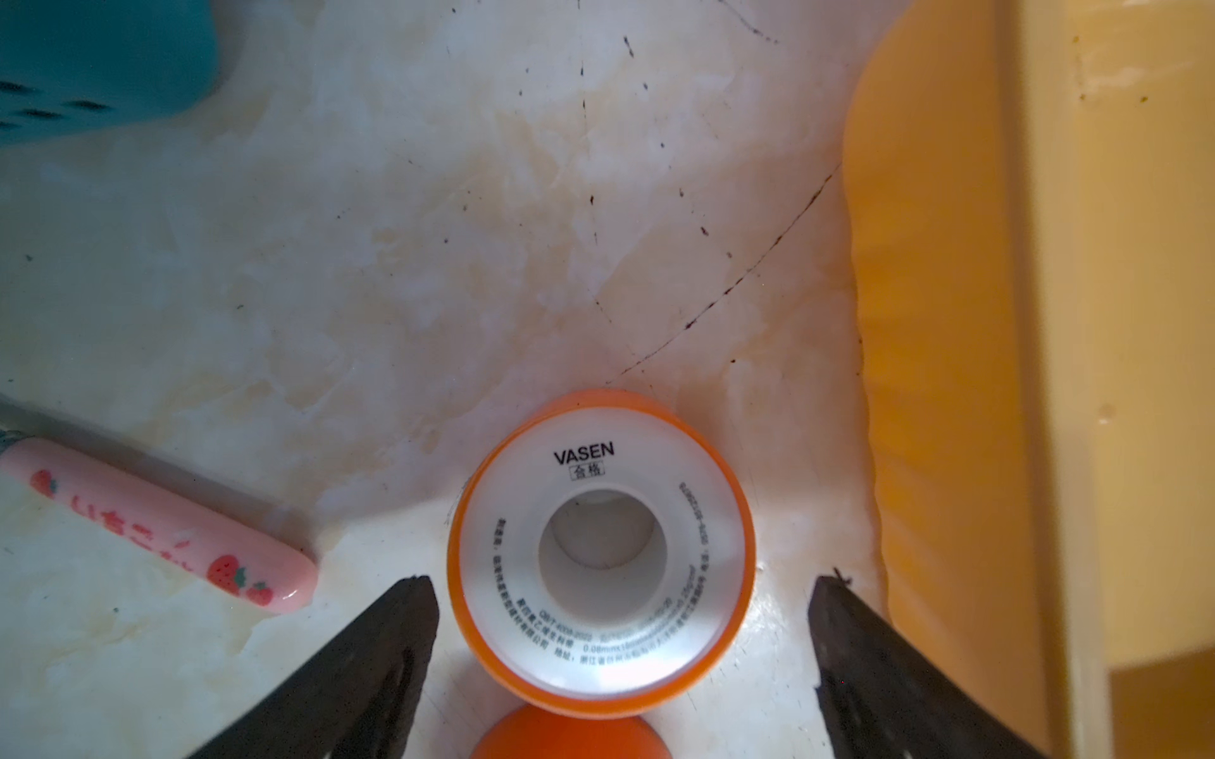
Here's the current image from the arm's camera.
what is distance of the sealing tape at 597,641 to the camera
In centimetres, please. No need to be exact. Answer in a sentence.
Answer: In this image, the depth of the sealing tape at 597,641 is roughly 9 centimetres.
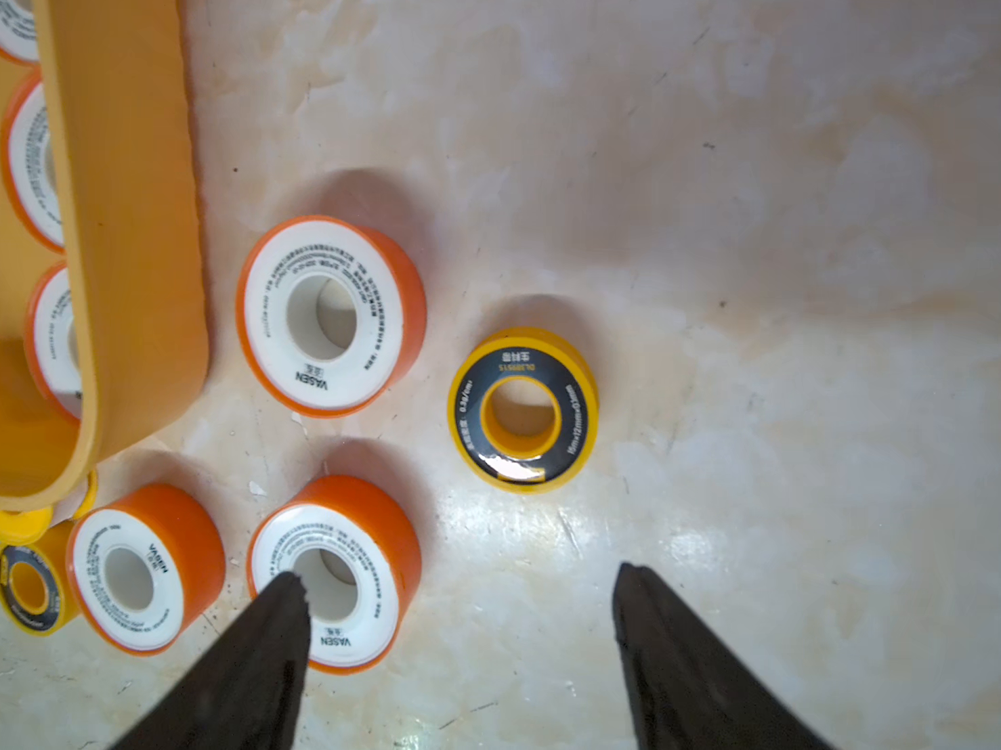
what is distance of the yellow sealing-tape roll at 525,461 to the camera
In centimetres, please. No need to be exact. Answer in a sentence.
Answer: In this image, the depth of the yellow sealing-tape roll at 525,461 is roughly 17 centimetres.
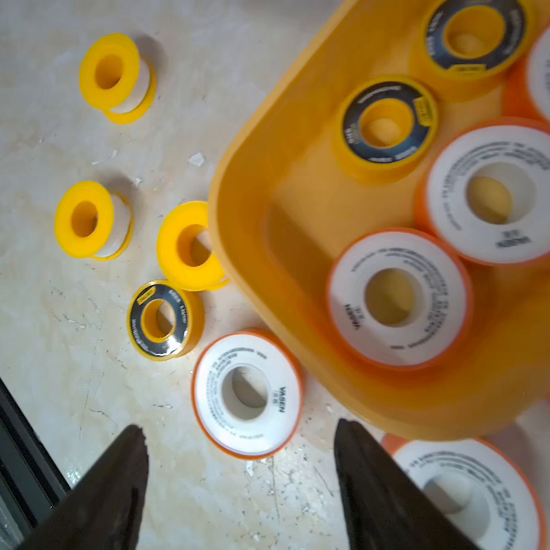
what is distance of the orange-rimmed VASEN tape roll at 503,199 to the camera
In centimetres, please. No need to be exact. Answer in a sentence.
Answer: In this image, the depth of the orange-rimmed VASEN tape roll at 503,199 is roughly 17 centimetres.
